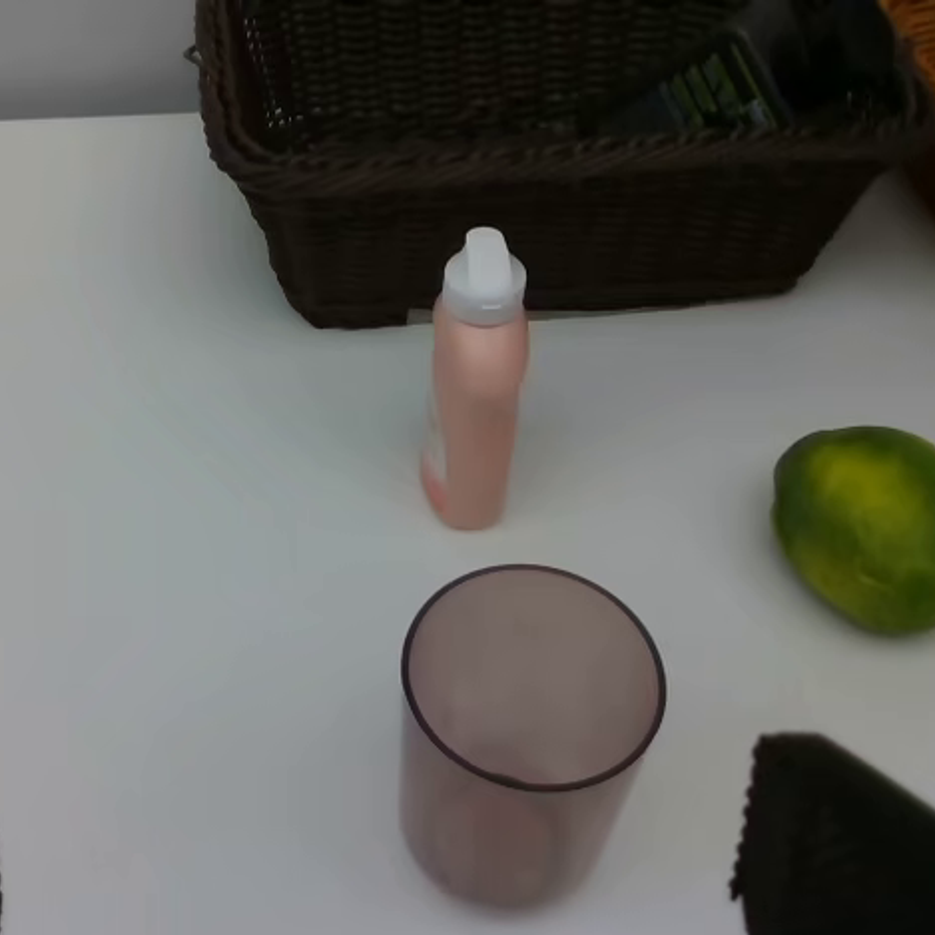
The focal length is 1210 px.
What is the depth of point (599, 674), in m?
0.345
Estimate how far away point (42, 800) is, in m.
0.397
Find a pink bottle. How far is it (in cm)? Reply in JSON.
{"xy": [481, 399], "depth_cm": 41.9}
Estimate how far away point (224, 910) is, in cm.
37.5
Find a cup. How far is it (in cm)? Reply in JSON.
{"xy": [533, 740], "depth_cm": 38.9}
